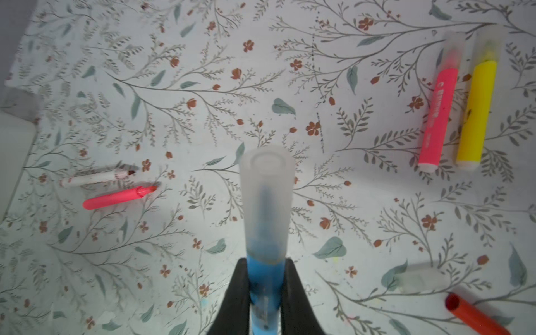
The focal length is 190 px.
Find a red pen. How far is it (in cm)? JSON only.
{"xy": [134, 193], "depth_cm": 25.0}
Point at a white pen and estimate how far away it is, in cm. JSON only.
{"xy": [118, 173], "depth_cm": 26.2}
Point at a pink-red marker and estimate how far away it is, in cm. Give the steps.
Pixel: (453, 49)
Endpoints: (426, 172), (456, 33)
Size in the image = √((456 - 426)² + (172 - 33)²) = 142 px
Real size ≈ 14.4 cm
Depth = focal length × real size / size in the image = 190 × 14.4 / 142 = 19.3 cm
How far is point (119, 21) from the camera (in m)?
0.324
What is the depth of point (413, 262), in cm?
18.0
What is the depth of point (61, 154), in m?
0.312
